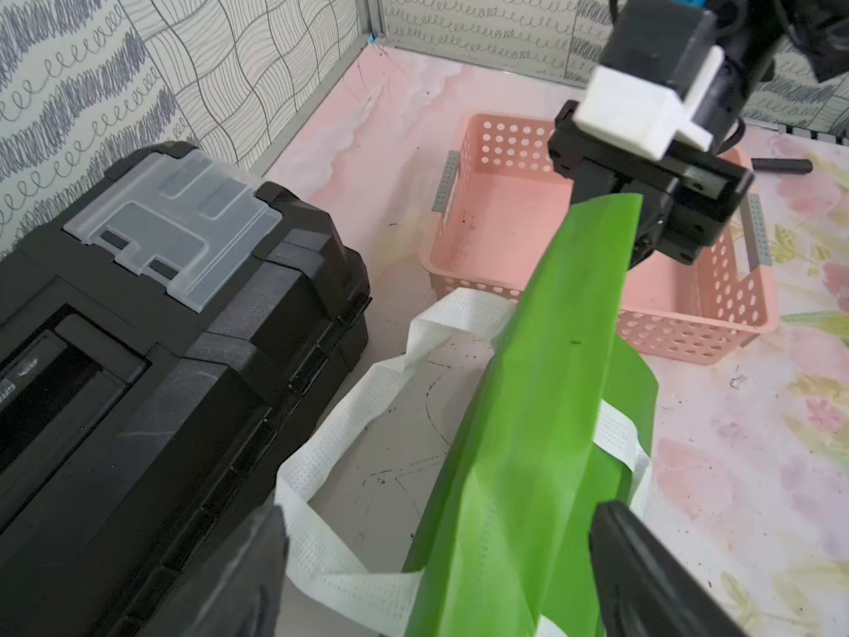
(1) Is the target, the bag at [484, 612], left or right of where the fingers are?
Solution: Looks like right.
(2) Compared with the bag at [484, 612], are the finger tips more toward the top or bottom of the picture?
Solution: The finger tips are closer to the top edge than the bag at [484, 612].
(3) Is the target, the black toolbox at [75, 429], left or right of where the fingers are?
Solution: Looks like left.
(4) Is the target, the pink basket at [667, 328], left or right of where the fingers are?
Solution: Looks like right.
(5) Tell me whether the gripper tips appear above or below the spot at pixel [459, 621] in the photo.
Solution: The gripper tips appear above the spot at pixel [459, 621] in the photo.
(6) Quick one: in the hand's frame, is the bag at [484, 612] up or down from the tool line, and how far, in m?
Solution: For the arm to point straight at the bag at [484, 612], its up/down shift in the gripper frame is 0.068 m down.
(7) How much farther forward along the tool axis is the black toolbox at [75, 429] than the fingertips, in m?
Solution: Approximately 0.111 m.
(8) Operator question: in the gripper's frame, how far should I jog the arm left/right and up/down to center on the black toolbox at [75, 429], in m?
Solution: Go 0.187 m to the left and 0.083 m down.
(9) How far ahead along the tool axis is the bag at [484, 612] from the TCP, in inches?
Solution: Close to 0.8 in.
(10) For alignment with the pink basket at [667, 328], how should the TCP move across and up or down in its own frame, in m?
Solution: To center the pink basket at [667, 328] on the tool axis, the gripper moves 0.196 m to the right and 0.124 m down.
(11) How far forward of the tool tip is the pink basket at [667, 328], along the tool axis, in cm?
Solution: Something like 26.1 cm.
